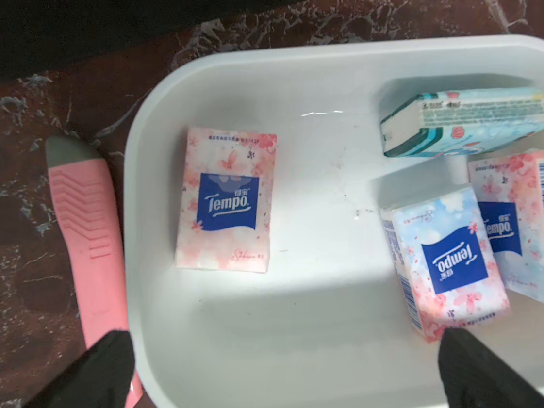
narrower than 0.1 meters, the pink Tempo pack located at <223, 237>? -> Yes
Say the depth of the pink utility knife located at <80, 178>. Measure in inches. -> Around 7.7 inches
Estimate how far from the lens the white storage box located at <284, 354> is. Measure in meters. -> Around 0.189 meters
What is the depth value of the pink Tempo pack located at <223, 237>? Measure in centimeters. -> Around 18.0 centimeters
